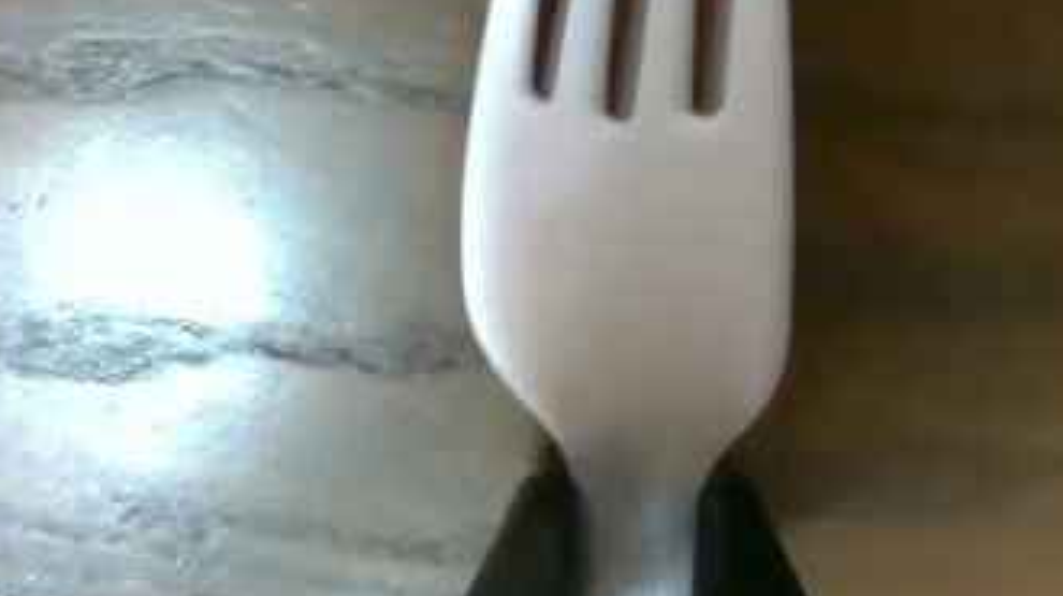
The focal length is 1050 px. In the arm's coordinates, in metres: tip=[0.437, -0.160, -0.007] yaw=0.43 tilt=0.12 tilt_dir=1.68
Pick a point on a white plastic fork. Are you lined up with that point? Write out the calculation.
White plastic fork: at (626, 214)
Going straight down, the gripper lands at: (629, 552)
Offset right in the picture: about -0.001 m
Offset up in the picture: about 0.032 m
Picture right, in the arm's axes = (cos(yaw), sin(yaw)) = (cos(0.43), sin(0.43)) = (0.909, 0.417)
Picture up, in the arm's axes = (-sin(yaw), cos(yaw)) = (-0.417, 0.909)
Move = offset right * picture right + offset up * picture up = -0.001 * (0.909, 0.417) + 0.032 * (-0.417, 0.909) = (-0.014, 0.029) m
New position = tip + move = (0.437, -0.160) + (-0.014, 0.029) = (0.423, -0.131) m
Distance to move = sqrt((-0.014)^2 + 0.029^2) = 0.032 m
Lined up (within 0.02 m)? 0.032 >= 0.02, so no
